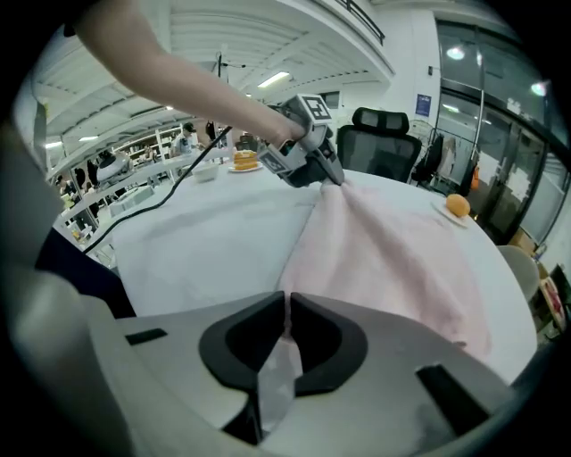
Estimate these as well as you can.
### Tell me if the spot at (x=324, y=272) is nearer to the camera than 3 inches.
no

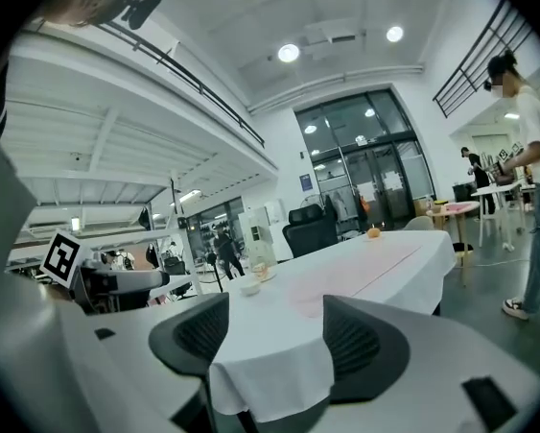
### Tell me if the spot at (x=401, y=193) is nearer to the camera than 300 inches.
yes

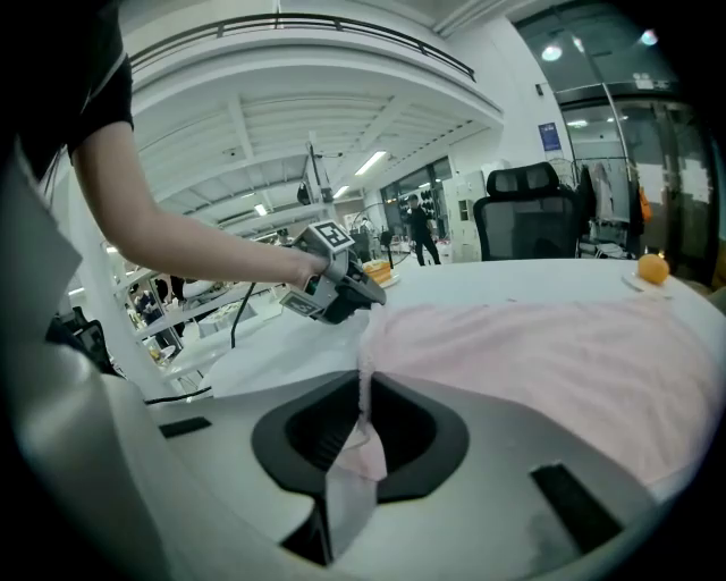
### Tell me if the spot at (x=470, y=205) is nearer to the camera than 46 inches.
no

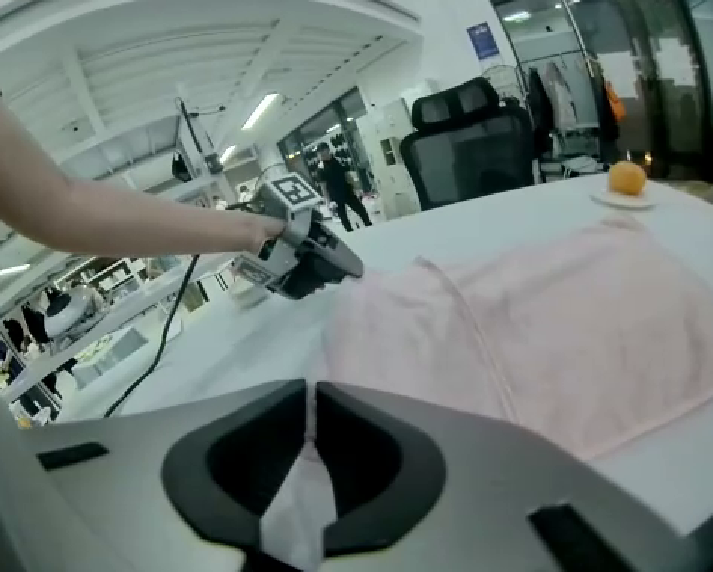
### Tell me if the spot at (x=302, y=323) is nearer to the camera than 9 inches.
no

